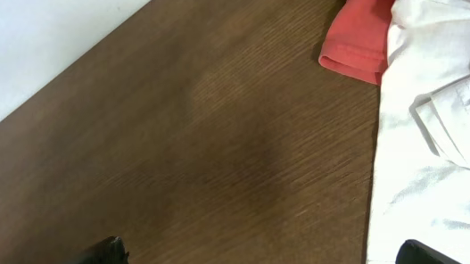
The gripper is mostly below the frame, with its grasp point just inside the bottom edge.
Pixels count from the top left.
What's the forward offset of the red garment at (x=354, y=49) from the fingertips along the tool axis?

It's 14.2 cm.

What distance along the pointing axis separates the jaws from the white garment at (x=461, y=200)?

7.1 cm.

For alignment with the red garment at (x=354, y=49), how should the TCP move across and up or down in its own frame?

To center the red garment at (x=354, y=49) on the tool axis, the gripper moves 6.5 cm right and 4.9 cm up.

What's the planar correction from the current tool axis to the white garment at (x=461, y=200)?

The gripper should go 11.8 cm right and 2.8 cm down.

